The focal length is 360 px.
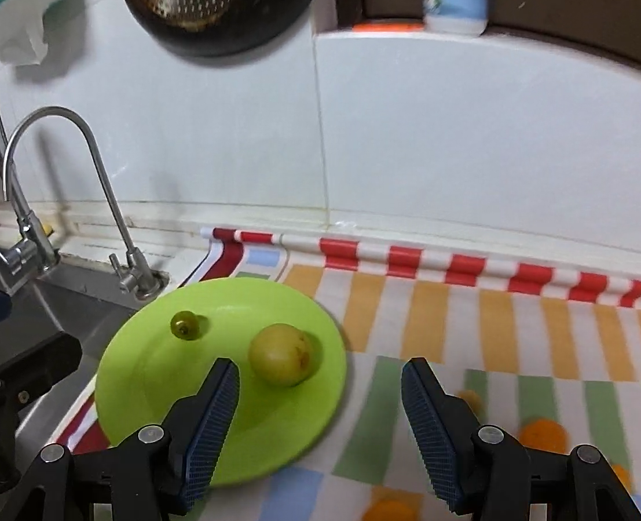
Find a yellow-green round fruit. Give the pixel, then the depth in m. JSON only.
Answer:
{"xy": [282, 354], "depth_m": 0.252}

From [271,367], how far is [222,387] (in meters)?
0.163

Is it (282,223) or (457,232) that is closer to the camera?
(457,232)

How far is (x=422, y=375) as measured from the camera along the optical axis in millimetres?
104

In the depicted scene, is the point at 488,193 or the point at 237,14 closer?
the point at 237,14

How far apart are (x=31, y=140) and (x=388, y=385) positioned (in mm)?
690

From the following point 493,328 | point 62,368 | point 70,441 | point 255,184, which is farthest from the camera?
point 255,184

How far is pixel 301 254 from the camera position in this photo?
41.0cm

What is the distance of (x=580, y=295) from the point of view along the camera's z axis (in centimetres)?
31.5

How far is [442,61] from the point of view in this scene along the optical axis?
0.259m

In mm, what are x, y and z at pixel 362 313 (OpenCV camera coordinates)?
(41, 51, 341)

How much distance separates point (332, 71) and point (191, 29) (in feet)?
0.453

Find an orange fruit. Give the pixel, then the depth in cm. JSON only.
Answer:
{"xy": [388, 520], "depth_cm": 16.5}

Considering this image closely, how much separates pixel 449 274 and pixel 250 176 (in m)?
0.243

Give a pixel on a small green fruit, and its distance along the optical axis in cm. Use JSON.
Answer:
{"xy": [186, 324], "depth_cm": 30.5}

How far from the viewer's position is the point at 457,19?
0.785 ft

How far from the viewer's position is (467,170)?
1.021ft

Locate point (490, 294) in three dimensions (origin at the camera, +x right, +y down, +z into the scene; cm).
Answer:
(17.9, 3.5, 34.5)

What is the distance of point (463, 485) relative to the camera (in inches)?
2.36

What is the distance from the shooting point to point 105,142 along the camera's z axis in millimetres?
420
